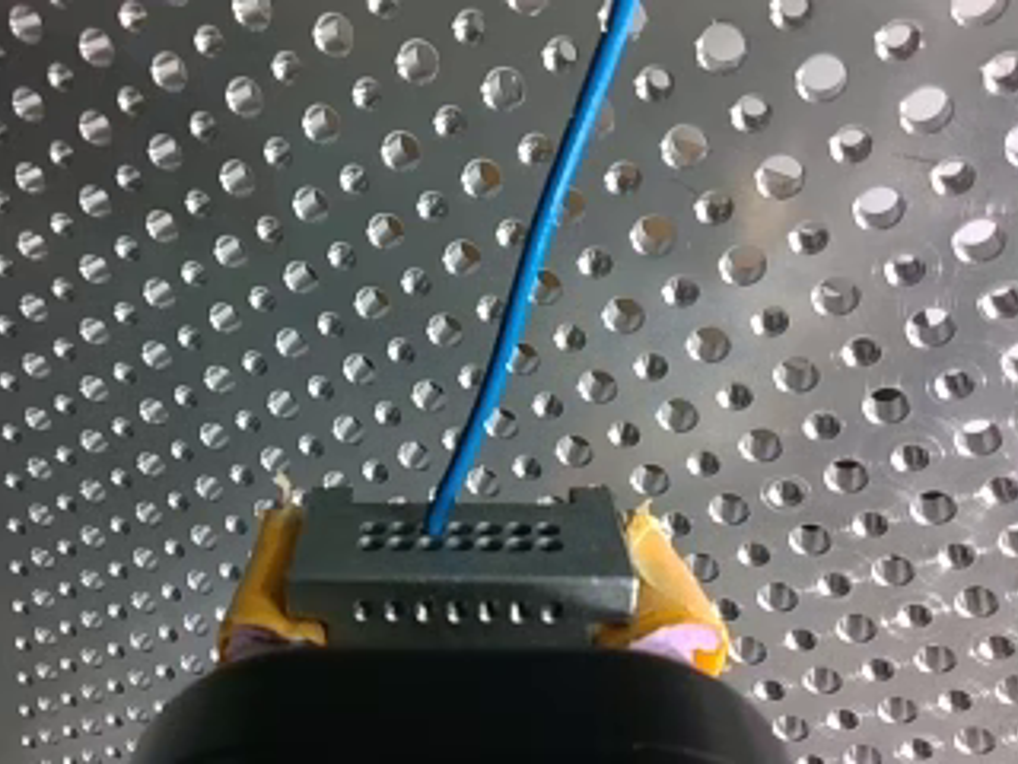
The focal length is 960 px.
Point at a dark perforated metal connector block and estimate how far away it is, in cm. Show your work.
Pixel: (520, 580)
Edges: (294, 568), (631, 568)
Size in pixels = 631 − 294 = 337 px
Actual size ≈ 3.9 cm
Depth = focal length × actual size ÷ size in pixels = 960 × 3.9 ÷ 337 = 11.1 cm
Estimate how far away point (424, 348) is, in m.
0.243
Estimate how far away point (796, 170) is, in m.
0.194
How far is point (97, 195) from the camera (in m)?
0.255
